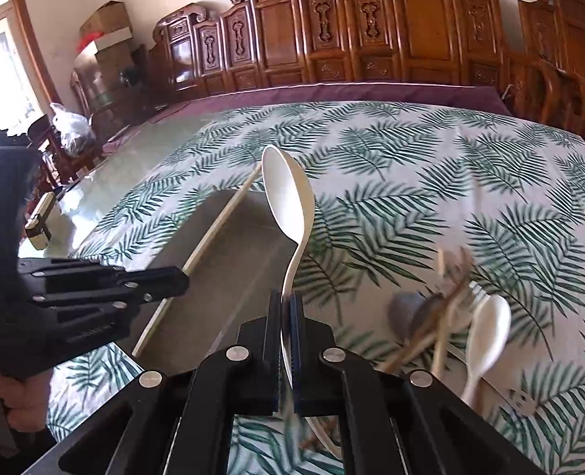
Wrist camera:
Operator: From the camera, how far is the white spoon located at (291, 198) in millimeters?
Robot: 157 millimetres
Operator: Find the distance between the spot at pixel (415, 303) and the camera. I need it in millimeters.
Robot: 203 millimetres
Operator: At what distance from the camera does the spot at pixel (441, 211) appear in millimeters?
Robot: 286 millimetres
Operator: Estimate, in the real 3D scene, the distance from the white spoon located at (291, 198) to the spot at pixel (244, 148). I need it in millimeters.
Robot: 390 millimetres
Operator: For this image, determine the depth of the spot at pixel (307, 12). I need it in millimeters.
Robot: 967 millimetres
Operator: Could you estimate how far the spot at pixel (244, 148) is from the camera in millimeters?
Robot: 506 millimetres
